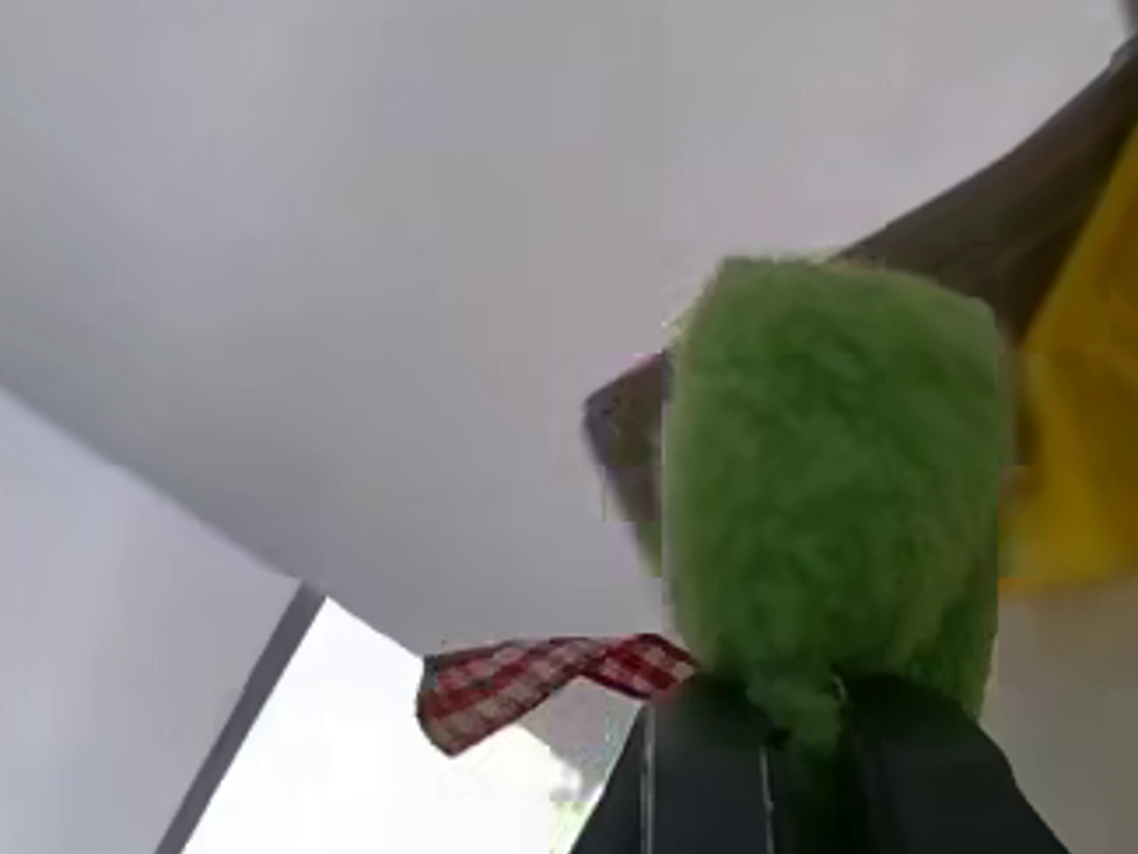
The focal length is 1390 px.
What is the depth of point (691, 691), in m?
0.09
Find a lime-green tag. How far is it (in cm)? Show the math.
Location: (835, 512)
Edges: (659, 489), (997, 522)
Span in pixels = sqrt((997 - 659)**2 + (522 - 489)**2) = 340 px
Real span ~ 2.3 cm
Distance from the camera = focal length * real span / span in pixels = 1390 * 2.3 / 340 = 9.4 cm
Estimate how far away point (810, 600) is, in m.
0.09
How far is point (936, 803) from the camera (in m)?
0.07
